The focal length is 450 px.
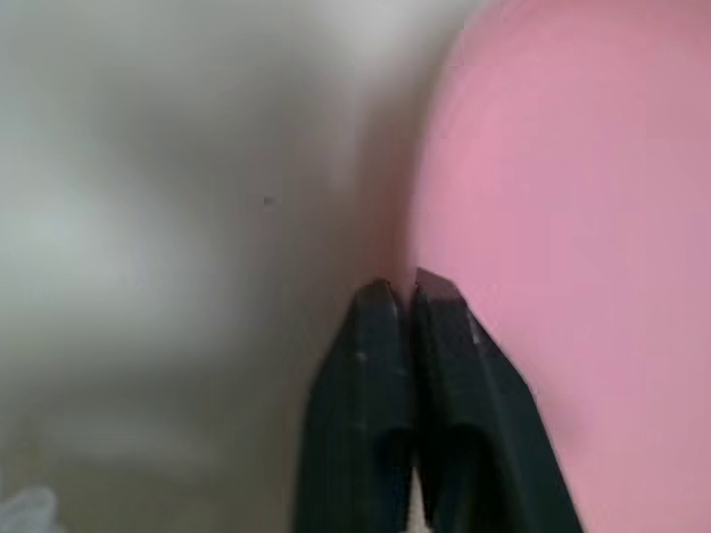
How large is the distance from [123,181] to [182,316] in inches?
1.15

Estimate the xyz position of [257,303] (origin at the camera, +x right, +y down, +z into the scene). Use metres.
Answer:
(-0.021, 0.008, 0.097)

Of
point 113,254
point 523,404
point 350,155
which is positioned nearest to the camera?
point 523,404

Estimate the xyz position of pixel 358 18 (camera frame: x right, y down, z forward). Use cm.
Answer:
(0.1, -6.8, 12.2)

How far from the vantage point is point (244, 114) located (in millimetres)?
103

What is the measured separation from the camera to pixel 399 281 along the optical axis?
0.101 metres

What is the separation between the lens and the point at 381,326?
7.0cm

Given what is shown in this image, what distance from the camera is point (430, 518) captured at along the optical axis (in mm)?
65

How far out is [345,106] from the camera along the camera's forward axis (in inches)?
4.53

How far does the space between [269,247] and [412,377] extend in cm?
4.5

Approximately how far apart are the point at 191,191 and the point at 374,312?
0.161 ft

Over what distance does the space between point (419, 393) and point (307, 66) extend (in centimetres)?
8.5

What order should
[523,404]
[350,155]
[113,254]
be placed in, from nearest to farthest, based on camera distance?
[523,404]
[113,254]
[350,155]

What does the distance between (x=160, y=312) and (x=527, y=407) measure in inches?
2.72

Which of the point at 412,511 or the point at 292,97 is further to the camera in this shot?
the point at 292,97

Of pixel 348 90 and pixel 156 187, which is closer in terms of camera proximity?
pixel 156 187

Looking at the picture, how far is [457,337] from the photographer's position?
7.0 centimetres

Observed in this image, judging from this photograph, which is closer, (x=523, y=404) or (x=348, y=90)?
(x=523, y=404)

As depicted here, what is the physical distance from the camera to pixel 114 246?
0.089 metres

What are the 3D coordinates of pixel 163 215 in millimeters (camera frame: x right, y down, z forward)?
(-39, -10, 91)

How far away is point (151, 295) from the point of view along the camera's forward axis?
0.293 feet

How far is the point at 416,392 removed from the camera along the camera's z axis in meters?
0.070
